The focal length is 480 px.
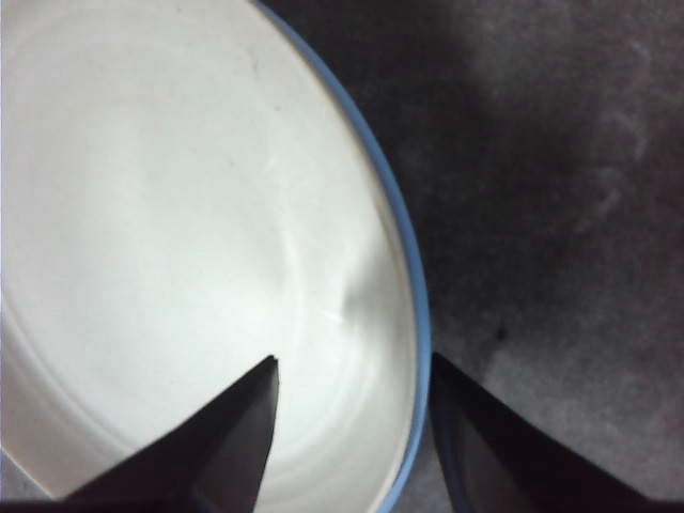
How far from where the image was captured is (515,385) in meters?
0.135

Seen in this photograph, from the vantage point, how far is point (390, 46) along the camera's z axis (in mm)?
129

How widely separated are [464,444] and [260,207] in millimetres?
93

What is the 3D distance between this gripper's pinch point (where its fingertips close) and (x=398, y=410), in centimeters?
2.7

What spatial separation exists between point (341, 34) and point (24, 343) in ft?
0.610

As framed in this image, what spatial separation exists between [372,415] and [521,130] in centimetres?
9.2

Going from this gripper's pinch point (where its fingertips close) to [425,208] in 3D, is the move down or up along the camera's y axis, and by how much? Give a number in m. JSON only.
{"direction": "up", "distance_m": 0.043}

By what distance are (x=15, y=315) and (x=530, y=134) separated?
0.704 ft

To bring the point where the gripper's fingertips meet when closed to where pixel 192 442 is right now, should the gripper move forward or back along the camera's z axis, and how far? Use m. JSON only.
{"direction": "back", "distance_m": 0.042}

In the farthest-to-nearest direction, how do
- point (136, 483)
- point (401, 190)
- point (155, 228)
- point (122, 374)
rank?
point (122, 374) > point (155, 228) > point (401, 190) > point (136, 483)

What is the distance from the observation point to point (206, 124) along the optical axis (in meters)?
0.149

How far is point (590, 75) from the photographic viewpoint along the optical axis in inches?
4.37

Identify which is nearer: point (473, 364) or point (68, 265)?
point (473, 364)

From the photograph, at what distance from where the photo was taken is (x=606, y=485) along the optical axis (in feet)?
0.225

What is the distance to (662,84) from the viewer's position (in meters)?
0.105

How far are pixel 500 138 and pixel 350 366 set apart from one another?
8.0 centimetres

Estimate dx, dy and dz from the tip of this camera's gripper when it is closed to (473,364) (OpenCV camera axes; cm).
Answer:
(3.4, 0.2, 1.6)

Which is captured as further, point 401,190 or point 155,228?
point 155,228

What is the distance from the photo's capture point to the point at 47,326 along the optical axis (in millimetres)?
203

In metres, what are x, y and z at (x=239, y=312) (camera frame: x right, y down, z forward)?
(-0.038, 0.020, 0.166)

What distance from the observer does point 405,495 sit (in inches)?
6.27

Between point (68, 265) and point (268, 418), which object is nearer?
point (268, 418)

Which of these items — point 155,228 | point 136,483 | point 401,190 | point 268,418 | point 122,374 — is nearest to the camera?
point 136,483

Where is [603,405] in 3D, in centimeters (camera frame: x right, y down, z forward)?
(6.6, 3.9, 12.6)

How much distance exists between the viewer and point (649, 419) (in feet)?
0.399

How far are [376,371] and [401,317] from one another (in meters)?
0.021

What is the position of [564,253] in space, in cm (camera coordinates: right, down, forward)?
(5.4, 0.0, 12.2)
